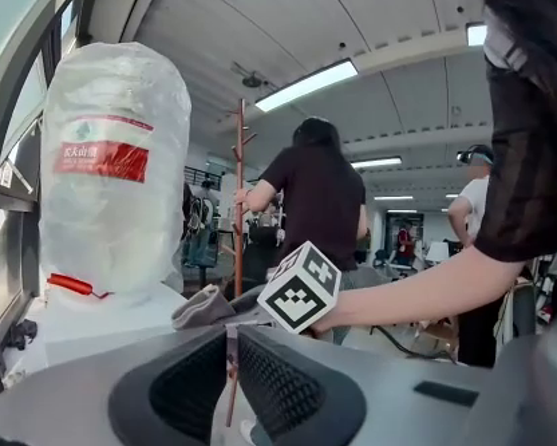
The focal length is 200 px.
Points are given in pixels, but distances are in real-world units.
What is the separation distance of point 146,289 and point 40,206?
247 millimetres

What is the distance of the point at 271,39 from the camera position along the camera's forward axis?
162.3 cm

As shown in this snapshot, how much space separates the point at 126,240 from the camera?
25.5 centimetres

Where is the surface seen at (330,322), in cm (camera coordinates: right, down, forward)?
(7.7, 13.8, 27.4)

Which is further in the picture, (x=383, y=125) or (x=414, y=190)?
(x=414, y=190)

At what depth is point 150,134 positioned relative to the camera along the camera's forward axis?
267 millimetres

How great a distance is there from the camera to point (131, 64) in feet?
0.748

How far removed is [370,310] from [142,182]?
399 mm

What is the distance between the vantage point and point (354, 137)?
11.671 feet

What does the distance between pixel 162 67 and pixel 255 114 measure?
9.232 feet

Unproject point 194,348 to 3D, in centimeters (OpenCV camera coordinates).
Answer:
(-3.3, 5.4, 7.3)

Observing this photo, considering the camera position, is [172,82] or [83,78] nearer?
[83,78]

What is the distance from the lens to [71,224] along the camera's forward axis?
0.194 meters

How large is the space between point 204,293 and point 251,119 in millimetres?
3178

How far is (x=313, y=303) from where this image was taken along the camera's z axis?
0.222 metres

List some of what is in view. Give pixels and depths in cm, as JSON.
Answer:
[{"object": "bottle", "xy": [118, 168], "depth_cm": 23.0}]

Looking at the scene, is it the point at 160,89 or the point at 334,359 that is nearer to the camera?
the point at 334,359

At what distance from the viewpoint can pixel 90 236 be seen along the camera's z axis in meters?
0.210
